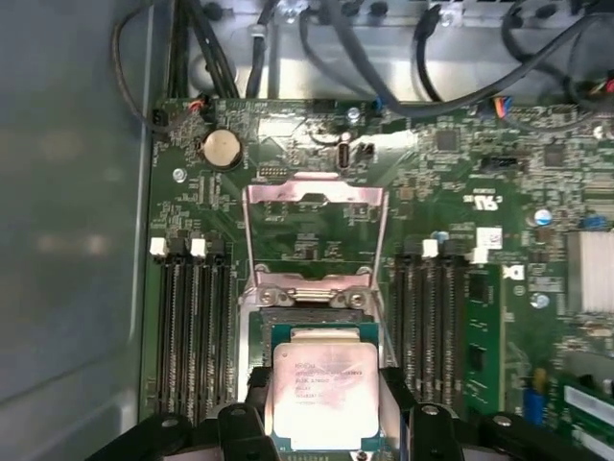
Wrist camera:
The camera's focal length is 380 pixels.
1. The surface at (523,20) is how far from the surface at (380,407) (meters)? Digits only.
0.234
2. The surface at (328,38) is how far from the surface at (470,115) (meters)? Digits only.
0.095
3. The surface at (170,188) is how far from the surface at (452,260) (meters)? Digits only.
0.155
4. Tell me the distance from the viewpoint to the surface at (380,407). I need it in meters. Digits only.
0.149
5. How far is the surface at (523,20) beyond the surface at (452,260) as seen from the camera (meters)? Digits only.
0.031
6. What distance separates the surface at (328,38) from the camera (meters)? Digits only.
0.227
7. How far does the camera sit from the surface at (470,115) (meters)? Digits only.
0.208
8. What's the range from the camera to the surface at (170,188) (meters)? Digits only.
0.208
